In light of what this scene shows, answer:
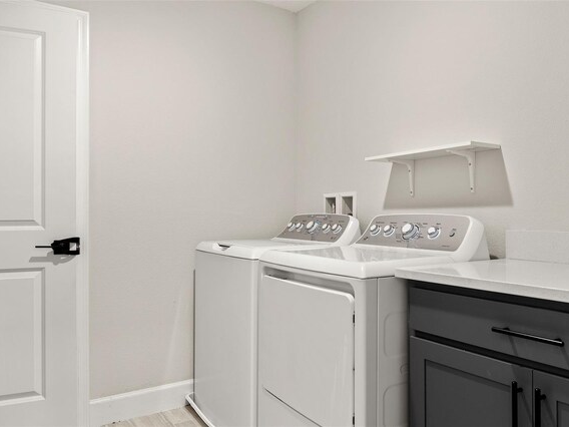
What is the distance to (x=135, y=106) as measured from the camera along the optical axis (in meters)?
2.43

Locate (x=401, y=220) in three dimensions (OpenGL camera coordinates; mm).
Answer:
(523, -29, -2023)

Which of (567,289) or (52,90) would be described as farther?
(52,90)

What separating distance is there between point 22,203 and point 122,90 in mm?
749

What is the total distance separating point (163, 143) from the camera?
8.23 ft

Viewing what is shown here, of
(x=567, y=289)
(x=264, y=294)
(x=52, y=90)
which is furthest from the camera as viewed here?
(x=52, y=90)

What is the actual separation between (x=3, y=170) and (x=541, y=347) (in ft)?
7.27

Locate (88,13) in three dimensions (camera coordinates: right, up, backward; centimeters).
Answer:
(-98, 100, -229)

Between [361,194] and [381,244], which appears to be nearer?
[381,244]

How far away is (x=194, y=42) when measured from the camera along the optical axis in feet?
8.54

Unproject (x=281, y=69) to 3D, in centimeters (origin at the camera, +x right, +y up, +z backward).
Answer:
(-2, 92, -291)

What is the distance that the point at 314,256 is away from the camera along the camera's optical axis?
5.32ft

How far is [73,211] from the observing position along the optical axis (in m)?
2.25

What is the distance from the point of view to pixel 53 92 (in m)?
2.20

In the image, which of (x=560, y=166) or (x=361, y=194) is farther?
(x=361, y=194)

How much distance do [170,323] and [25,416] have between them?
2.54ft

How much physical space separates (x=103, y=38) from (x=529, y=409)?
2393 millimetres

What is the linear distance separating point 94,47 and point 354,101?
137 centimetres

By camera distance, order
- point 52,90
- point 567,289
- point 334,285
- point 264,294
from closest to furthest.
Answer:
point 567,289, point 334,285, point 264,294, point 52,90

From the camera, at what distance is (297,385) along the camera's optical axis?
163 centimetres

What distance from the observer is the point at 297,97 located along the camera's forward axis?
2.97 m

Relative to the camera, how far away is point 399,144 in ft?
7.26

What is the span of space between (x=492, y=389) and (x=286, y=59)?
2344mm
